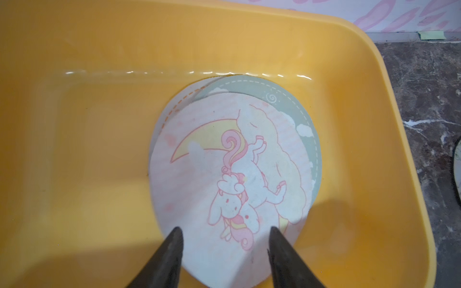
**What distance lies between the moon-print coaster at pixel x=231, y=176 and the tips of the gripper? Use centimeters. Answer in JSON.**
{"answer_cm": 7.6}

